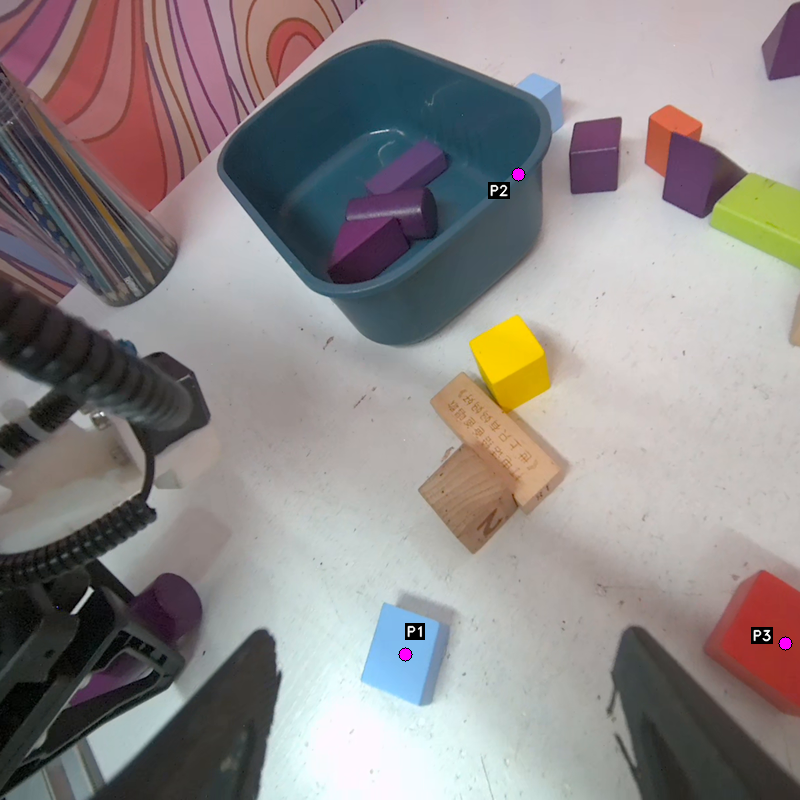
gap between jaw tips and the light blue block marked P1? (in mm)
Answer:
Right now, the light blue block marked P1 is 111 mm from the gripper tips.
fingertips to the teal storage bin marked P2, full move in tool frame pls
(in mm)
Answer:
I can touch the teal storage bin marked P2 with my fingertips by moving 36 mm right, 82 mm up and 194 mm forward.
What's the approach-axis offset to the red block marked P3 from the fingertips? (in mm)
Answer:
To be level with the red block marked P3, the gripper must still advance 35 mm.
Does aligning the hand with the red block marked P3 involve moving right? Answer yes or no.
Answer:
Yes
